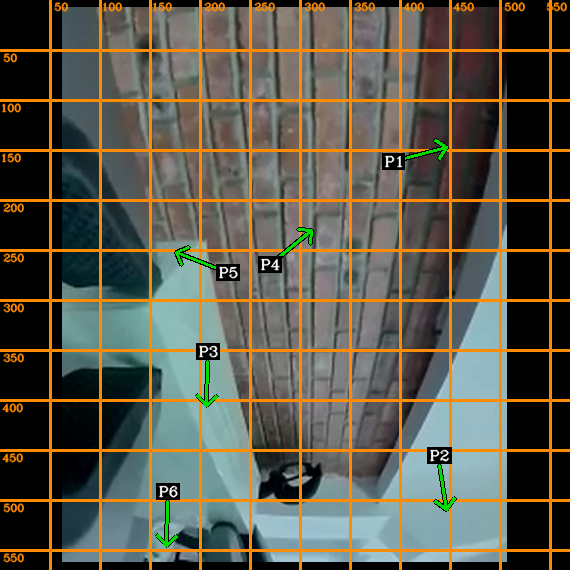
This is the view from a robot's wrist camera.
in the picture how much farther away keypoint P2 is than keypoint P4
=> Estimated 0.390 meters.
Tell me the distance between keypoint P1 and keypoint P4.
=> Straight line: 0.298 meters.
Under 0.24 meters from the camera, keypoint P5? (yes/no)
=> yes
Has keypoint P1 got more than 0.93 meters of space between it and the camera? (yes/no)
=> no
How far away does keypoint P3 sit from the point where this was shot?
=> It's roughly 0.123 meters from the lens.
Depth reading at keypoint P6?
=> It's about 0.834 meters away.
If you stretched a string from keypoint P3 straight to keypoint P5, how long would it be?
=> Around 0.066 meters.
